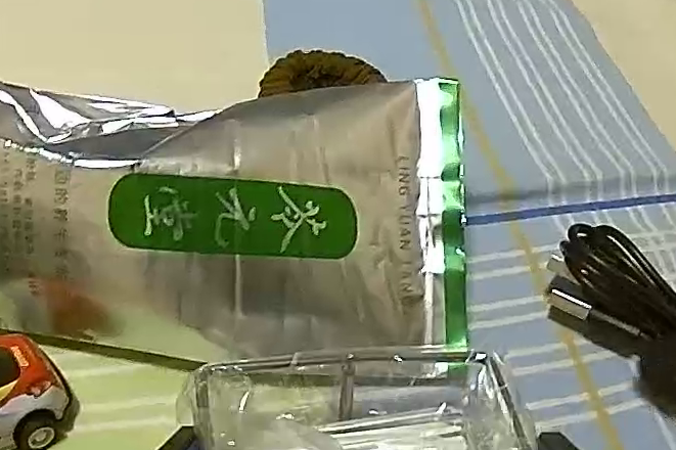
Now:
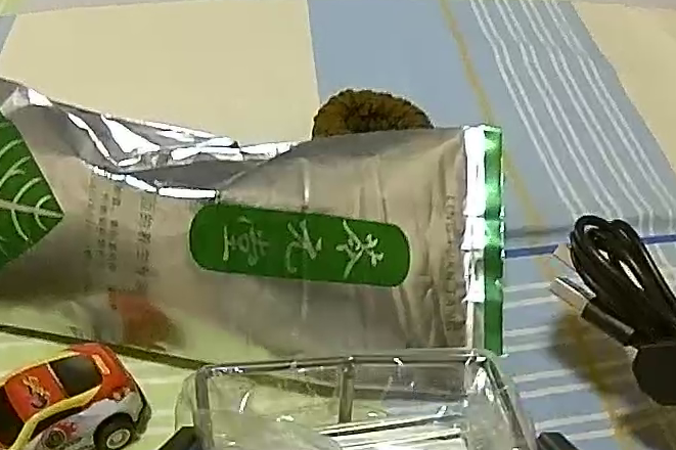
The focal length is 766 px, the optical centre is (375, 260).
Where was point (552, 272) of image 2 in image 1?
[525, 242]
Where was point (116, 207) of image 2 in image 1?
[30, 182]
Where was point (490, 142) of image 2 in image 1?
[446, 96]
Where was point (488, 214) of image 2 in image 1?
[445, 175]
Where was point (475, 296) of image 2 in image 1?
[433, 266]
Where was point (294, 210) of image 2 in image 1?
[223, 177]
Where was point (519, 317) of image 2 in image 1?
[486, 290]
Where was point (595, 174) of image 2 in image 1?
[572, 135]
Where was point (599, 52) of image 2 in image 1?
[573, 8]
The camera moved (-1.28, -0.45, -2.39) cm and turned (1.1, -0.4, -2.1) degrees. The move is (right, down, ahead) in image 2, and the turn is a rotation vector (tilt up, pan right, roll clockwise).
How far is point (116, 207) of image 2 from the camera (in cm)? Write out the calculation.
In image 1: (30, 182)
Lens distortion: too large to triangulate
Depth by eye ~ 20.3 cm
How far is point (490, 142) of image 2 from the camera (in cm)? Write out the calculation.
In image 1: (446, 96)
Lens distortion: small
Without the rotation = (446, 96) rotated by (-1.1, 0.4, 2.1) degrees = (457, 114)
Parallax in x = 457 - 490 = -33 px
Pixels from centre = 457 - 375 = 82 px
Depth = (focal length * move right - pixels from centre * move ahead) / parallax = (766 * (-1.28) - 82 * (-2.39)) / (-33) = (-980.48 - (-195.98)) / (-33) = -784.5 / (-33) = 23.8 cm
